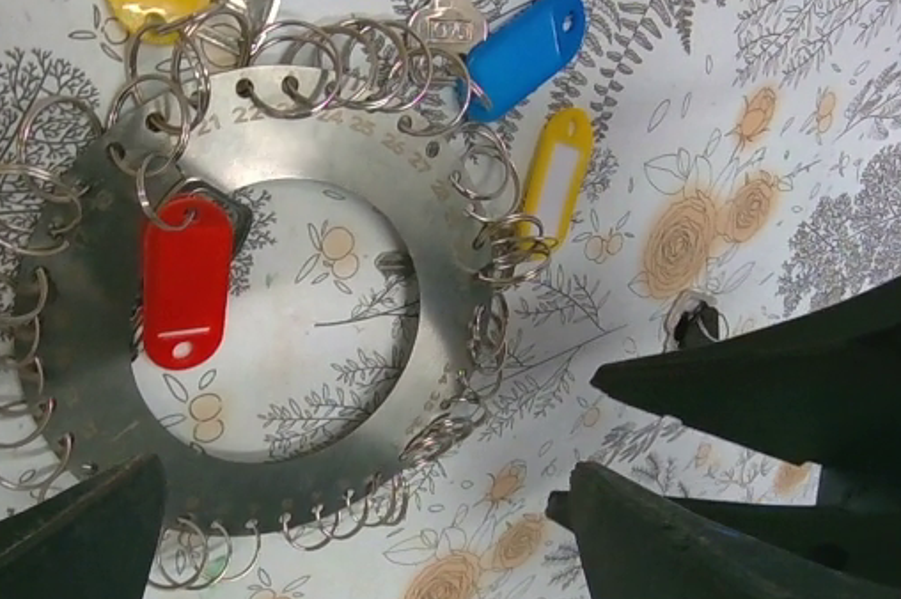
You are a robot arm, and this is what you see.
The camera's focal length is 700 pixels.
Distance from the fingertips to the blue-tagged key located at 536,43: five inches.
Straight-line range from the fingertips to the yellow-tagged key located at 564,146: five inches.
Moving straight along its axis, the tool tip reaches the level of the red key located at 185,264 after two inches.
In this image, the red key located at 185,264 sits on the gripper's left.
